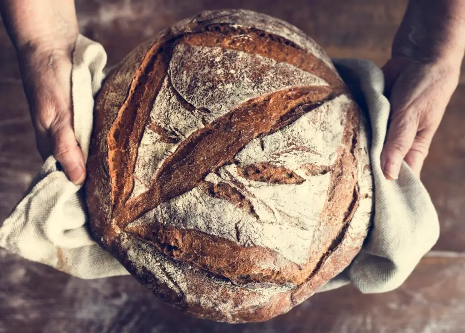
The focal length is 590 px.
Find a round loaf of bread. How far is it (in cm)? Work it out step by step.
Pixel: (230, 168)
Endpoints: (199, 15), (259, 319)
Size in pixels = √((259 − 199)² + (319 − 15)²) = 310 px
Real size ≈ 28.5 cm
Distance from the camera = focal length × real size ÷ size in pixels = 590 × 28.5 ÷ 310 = 54.2 cm
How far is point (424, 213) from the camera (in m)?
0.584
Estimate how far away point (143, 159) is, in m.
0.538
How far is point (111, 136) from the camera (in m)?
0.547
